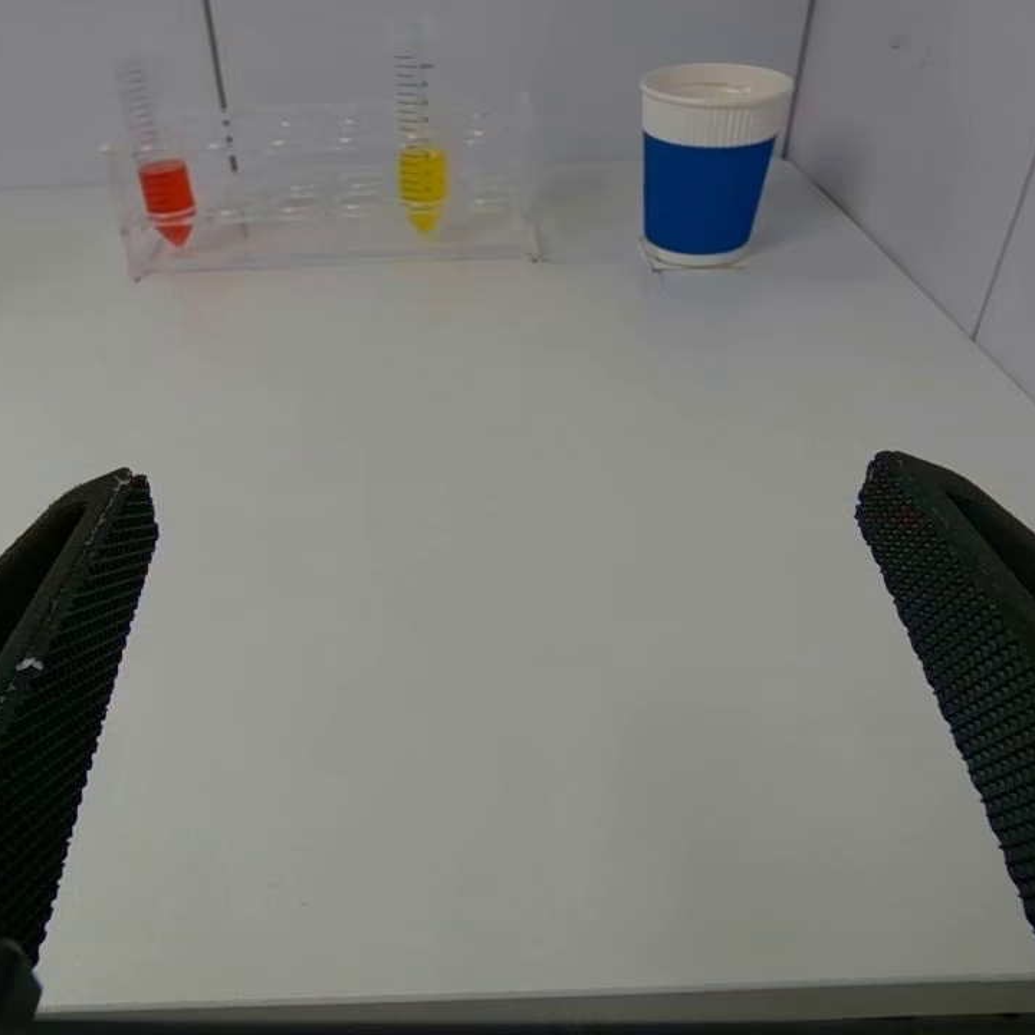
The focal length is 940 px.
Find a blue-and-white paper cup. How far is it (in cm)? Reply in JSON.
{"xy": [719, 105], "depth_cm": 45.7}
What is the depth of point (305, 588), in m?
0.32
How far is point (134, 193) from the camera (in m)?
0.53
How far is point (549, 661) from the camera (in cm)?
29.1
